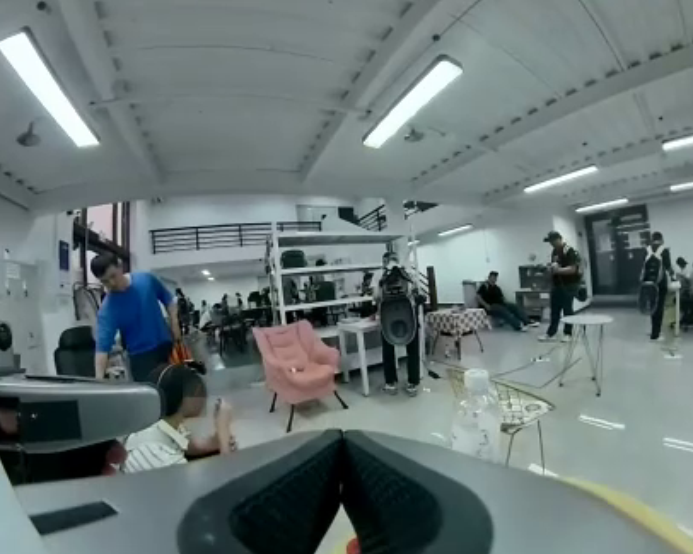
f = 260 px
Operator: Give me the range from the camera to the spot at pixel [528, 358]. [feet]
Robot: 9.5 feet
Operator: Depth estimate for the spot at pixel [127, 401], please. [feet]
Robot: 0.3 feet
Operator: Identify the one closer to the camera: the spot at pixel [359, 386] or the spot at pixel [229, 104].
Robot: The spot at pixel [229, 104]
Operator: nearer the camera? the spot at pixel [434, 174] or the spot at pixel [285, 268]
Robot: The spot at pixel [285, 268]
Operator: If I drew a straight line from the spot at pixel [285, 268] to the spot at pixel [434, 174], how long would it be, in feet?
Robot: 9.2 feet
